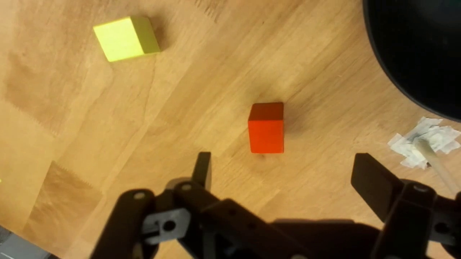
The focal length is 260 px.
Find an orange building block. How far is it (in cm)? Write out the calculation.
Pixel: (266, 113)
Edge pixels: (265, 103), (266, 153)
Apparent span = √((266 - 265)² + (153 - 103)²) = 50 px
Real span ≈ 4.4 cm
Depth = focal length · real span / apparent span = 260 · 4.4 / 50 = 22.9 cm
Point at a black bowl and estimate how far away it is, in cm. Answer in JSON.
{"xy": [413, 26], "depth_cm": 17.7}
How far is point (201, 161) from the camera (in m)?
0.141
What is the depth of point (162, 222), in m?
0.111
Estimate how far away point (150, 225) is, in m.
0.102
